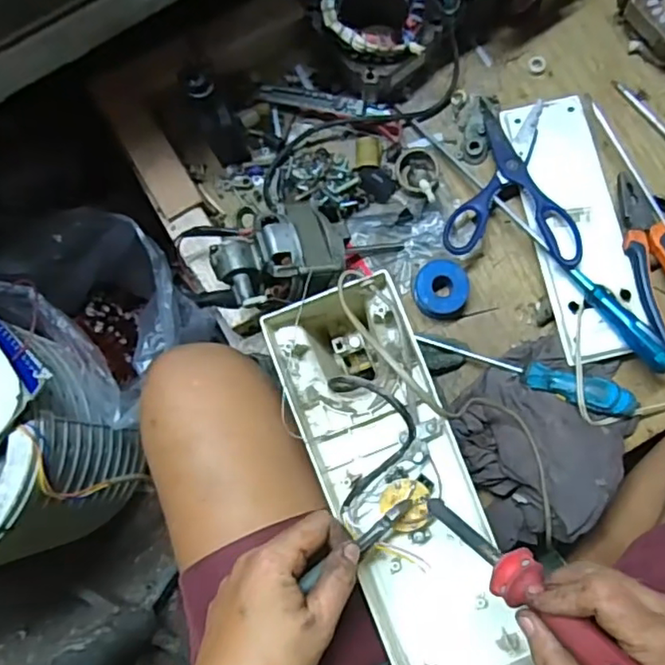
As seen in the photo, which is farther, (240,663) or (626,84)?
(626,84)

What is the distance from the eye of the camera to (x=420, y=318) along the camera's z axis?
60.8 cm

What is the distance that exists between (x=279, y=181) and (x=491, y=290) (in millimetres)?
248

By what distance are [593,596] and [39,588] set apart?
2.926 ft

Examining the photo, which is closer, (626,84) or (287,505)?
(287,505)

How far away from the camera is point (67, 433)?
659 mm

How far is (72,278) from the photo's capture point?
761mm

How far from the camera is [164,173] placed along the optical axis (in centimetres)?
62.0

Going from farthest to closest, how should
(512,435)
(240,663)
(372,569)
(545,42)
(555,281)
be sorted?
1. (545,42)
2. (555,281)
3. (512,435)
4. (372,569)
5. (240,663)

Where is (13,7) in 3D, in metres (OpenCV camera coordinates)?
(-0.292, -0.302, 0.641)

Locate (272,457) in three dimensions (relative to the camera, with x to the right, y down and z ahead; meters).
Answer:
(-0.041, 0.095, 0.446)

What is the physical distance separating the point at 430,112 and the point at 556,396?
32.7 centimetres

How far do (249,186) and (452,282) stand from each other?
9.18 inches

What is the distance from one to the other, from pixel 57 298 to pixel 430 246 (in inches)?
17.89

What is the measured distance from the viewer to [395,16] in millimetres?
631

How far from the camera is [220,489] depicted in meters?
0.428

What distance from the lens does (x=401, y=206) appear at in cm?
62.0

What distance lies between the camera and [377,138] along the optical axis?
637mm

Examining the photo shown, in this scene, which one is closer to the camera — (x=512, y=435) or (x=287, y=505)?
(x=287, y=505)

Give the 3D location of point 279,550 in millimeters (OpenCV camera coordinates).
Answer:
(-28, 125, 335)

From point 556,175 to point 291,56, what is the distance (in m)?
0.313

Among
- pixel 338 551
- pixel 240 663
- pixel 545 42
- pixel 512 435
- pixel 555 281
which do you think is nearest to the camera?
pixel 240 663

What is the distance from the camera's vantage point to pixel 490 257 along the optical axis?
616mm
